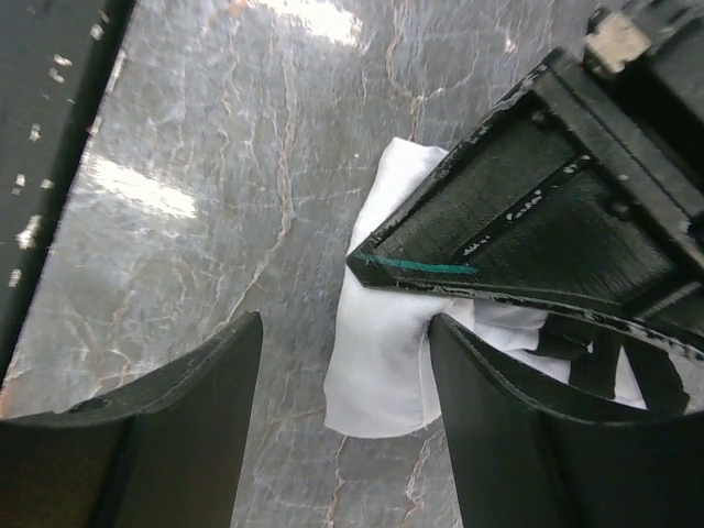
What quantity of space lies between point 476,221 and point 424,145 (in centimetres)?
5.8

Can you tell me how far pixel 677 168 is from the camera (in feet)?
0.293

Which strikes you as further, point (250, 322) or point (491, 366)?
point (250, 322)

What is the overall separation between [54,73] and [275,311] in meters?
0.111

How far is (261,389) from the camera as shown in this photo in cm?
18.1

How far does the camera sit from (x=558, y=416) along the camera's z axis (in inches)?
2.50

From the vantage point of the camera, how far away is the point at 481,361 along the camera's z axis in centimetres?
10.0

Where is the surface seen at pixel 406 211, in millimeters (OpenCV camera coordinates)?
(17, -16, 133)

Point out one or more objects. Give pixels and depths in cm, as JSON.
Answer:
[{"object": "underwear", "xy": [380, 352], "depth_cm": 14.8}]

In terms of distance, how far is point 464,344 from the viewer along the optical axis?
112mm

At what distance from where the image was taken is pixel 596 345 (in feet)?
0.543

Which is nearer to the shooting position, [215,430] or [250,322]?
[215,430]

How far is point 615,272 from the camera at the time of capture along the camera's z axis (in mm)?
105

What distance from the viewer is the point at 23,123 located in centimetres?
14.2

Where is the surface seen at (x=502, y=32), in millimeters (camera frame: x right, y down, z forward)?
(58, -89, 163)

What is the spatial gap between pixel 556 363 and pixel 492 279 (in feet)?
0.235

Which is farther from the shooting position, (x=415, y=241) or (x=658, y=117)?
(x=415, y=241)

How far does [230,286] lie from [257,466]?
3.32 inches
